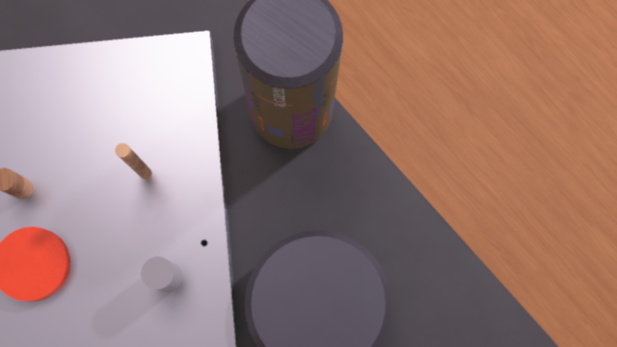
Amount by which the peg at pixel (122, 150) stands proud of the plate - 2.5 inches
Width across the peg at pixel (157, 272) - 0.7 inches
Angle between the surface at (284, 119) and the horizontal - 90 degrees
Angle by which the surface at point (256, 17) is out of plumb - 90 degrees
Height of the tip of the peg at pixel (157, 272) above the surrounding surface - 1.3 inches
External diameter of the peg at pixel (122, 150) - 0.3 inches
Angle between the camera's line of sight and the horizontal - 79 degrees
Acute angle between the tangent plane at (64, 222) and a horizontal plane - 0 degrees
